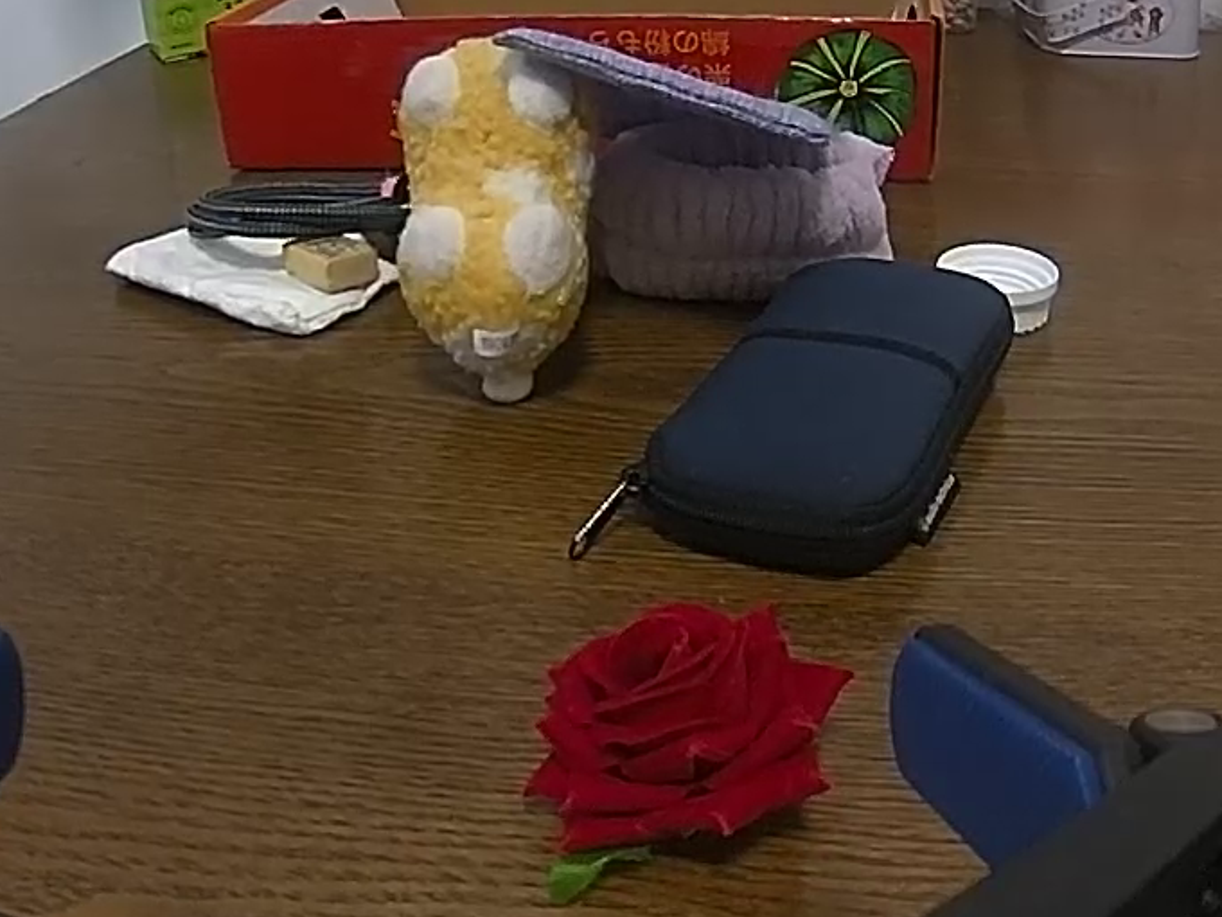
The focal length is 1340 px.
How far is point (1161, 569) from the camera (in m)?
0.294
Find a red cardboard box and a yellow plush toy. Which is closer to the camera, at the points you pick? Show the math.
Red cardboard box: at (302, 97), depth ≈ 61.0 cm
Yellow plush toy: at (493, 250), depth ≈ 37.3 cm
Comparison: 37.3 < 61.0
Closer to the camera: yellow plush toy
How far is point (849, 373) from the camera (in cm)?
34.6
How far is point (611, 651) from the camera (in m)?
0.247
